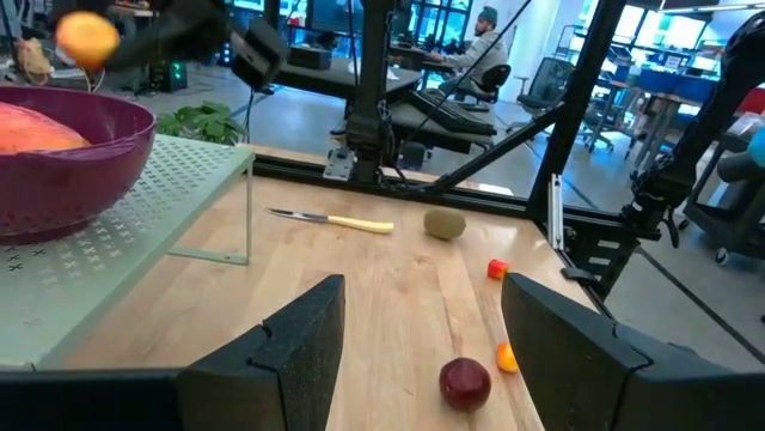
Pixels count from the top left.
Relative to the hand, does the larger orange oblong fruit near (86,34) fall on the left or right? In this image, the larger orange oblong fruit near (86,34) sits on the gripper's left.
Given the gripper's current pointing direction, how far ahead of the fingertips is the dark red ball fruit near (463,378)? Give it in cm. Along where the gripper points, the separation between its tips and the dark red ball fruit near (463,378) is 18.5cm.
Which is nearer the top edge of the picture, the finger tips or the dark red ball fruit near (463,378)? The finger tips are nearer the top of the picture than the dark red ball fruit near (463,378).
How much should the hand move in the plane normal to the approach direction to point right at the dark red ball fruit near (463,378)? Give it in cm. The alignment correction needed for the dark red ball fruit near (463,378) in the end effector's frame is 6.0cm right and 20.1cm down.
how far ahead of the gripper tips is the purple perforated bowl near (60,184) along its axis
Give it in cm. Ignoring sideways offset, the purple perforated bowl near (60,184) is ahead of the fingertips along the gripper's axis by 9.7cm.
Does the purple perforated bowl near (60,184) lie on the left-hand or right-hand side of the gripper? To grasp the purple perforated bowl near (60,184), the jaws have to slide left.
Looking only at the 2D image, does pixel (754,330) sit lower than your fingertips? Yes.
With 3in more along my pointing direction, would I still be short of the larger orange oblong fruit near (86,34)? yes
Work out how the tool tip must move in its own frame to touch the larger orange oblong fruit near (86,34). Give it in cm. Measured from the fingertips in the end effector's frame, the larger orange oblong fruit near (86,34) lies 19.0cm left, 8.1cm up and 15.6cm forward.
